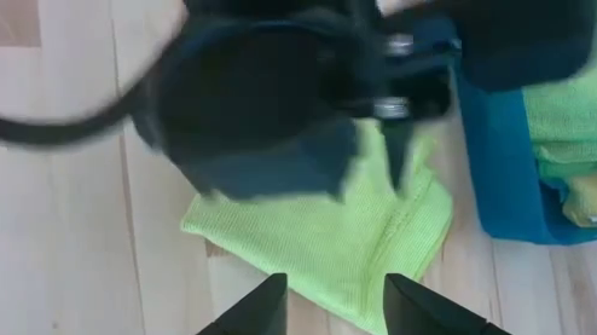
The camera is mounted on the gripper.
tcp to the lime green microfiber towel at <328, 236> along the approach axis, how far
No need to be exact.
approx. 0.17 m

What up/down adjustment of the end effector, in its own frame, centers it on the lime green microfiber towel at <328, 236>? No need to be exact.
0.06 m down

